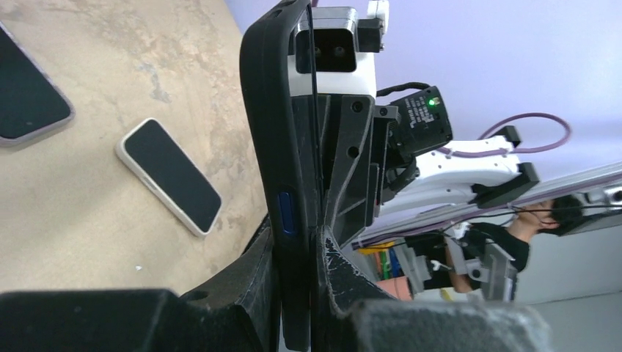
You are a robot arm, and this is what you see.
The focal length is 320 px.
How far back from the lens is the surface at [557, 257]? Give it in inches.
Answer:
Roughly 105 inches from the viewpoint.
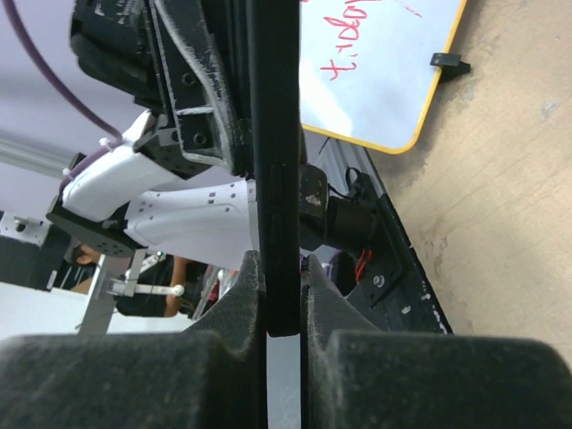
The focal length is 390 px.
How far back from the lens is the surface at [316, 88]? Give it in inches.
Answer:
Roughly 19 inches from the viewpoint.
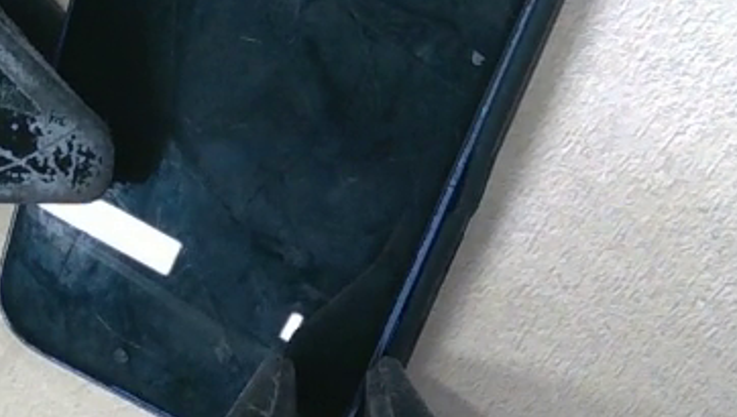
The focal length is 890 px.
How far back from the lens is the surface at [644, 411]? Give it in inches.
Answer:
Roughly 6 inches from the viewpoint.
